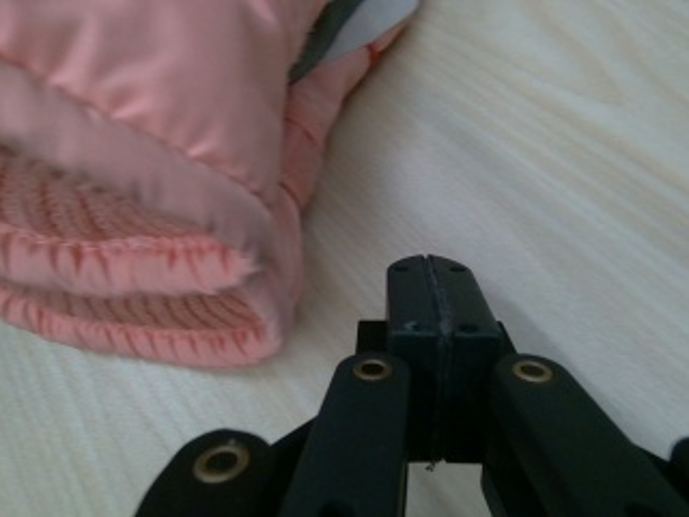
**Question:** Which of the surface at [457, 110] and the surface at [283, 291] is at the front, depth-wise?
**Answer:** the surface at [283, 291]

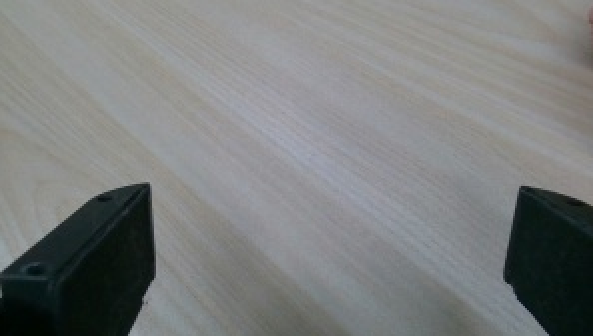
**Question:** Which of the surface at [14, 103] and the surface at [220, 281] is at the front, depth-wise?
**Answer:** the surface at [220, 281]

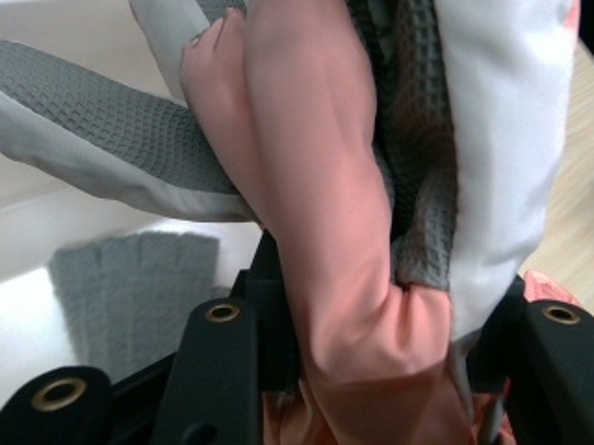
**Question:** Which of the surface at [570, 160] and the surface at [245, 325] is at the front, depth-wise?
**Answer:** the surface at [245, 325]

